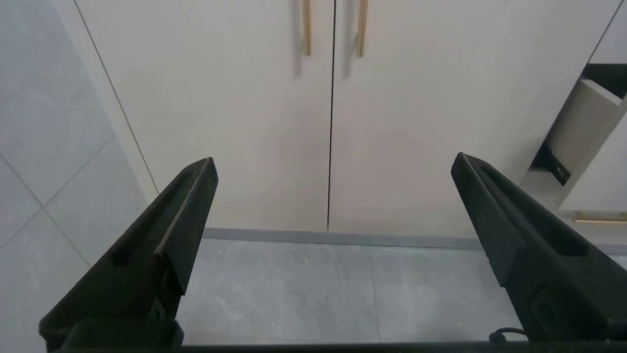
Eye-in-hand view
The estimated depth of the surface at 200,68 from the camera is 55.8 cm.
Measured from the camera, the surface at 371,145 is 63.8 cm away.
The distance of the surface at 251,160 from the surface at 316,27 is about 30.1 cm.
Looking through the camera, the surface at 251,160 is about 68.3 cm away.
